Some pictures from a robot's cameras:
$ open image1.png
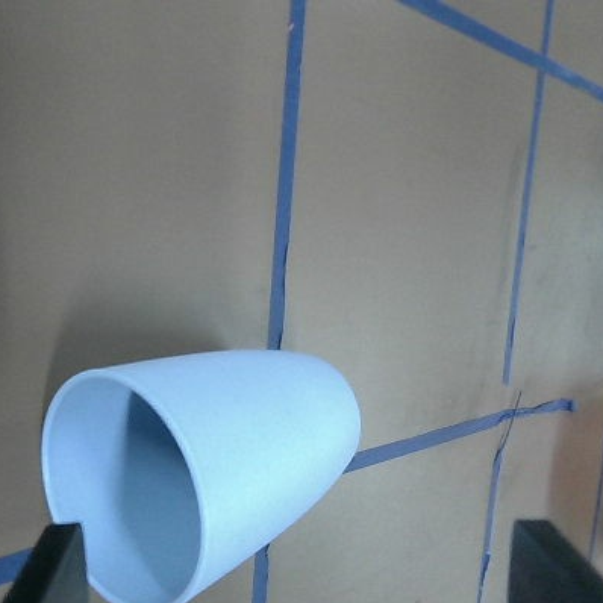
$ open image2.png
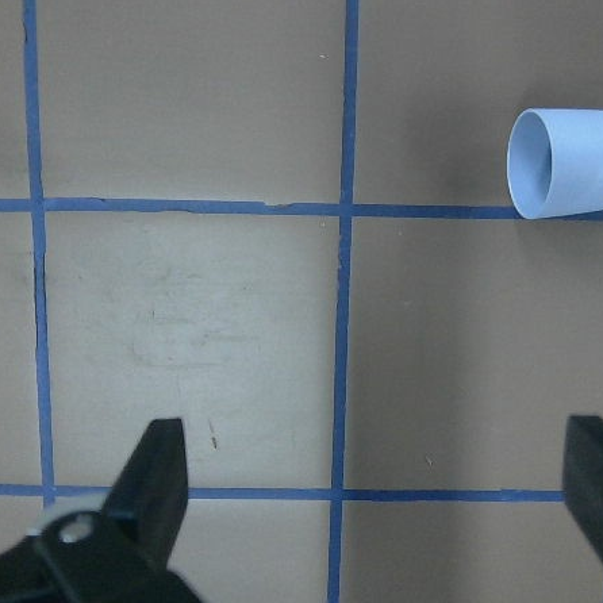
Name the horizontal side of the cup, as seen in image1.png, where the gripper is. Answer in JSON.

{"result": "right"}

